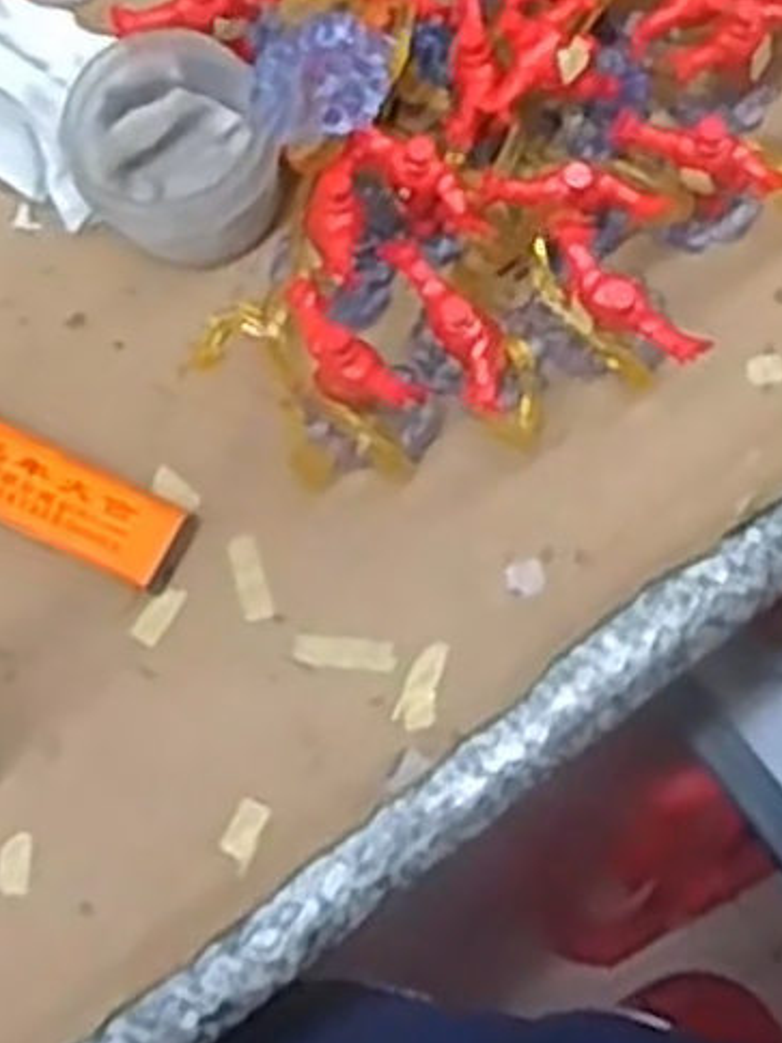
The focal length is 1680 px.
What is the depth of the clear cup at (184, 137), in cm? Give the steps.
Opposite edges: (174, 31), (174, 267)
Physical size ≈ 6.4 cm
Apparent size = 267 - 31 = 236 px
Depth = focal length · physical size / apparent size = 1680 · 6.4 / 236 = 45.6 cm
